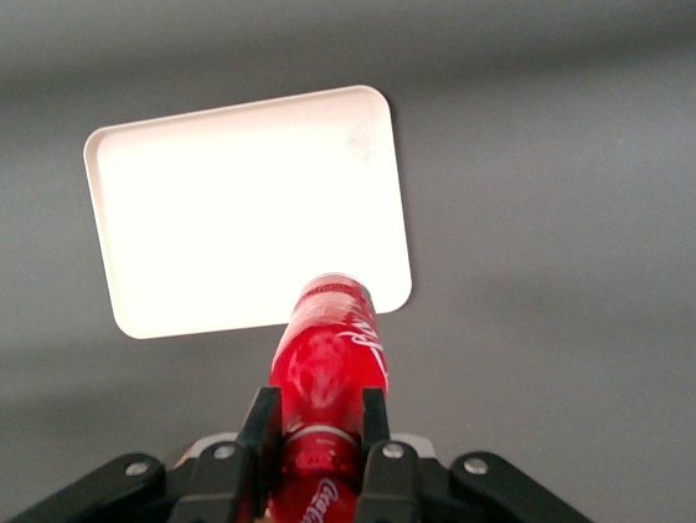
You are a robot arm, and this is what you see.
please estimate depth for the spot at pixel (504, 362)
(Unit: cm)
58.2 centimeters.
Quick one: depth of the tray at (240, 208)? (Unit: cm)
57.8 centimeters.
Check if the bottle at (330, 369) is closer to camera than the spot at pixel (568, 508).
No.
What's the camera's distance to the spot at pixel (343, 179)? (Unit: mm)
563 millimeters.
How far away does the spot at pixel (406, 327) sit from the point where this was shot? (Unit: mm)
585 millimeters.
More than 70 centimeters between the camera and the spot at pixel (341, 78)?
No.
